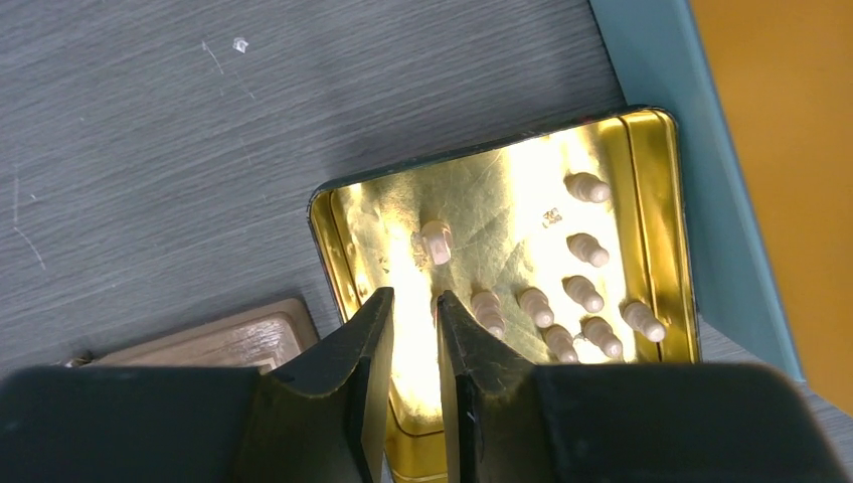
1. Which side would I find the golden tray seen at [490, 186] on relative to my fingers, left or right?
Right.
2. What's the approach distance from the fingertips to the golden tray seen at [490, 186]? A rough figure will do. Say it as you would aloud.
One hundred one millimetres.
